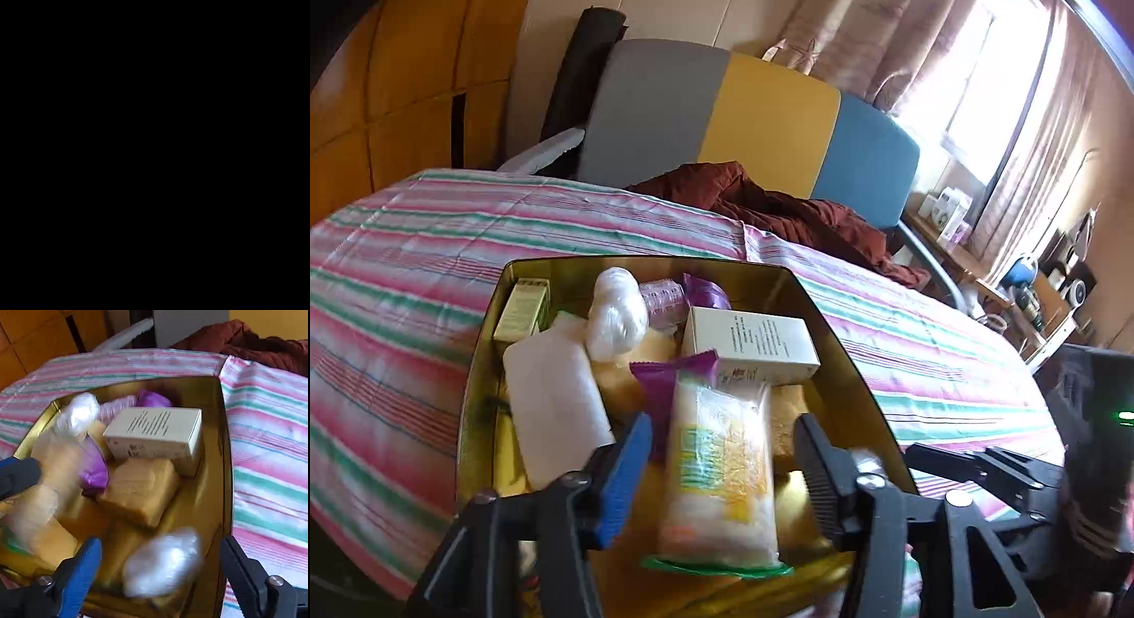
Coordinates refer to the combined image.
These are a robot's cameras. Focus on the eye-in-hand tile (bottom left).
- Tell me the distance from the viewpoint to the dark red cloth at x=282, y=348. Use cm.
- approx. 37.4cm
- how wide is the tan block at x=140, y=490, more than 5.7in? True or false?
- false
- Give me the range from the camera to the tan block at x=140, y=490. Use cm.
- approx. 18.0cm
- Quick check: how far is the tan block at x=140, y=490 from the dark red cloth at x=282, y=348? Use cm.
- approx. 51.5cm
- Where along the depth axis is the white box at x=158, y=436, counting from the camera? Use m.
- approx. 0.191m
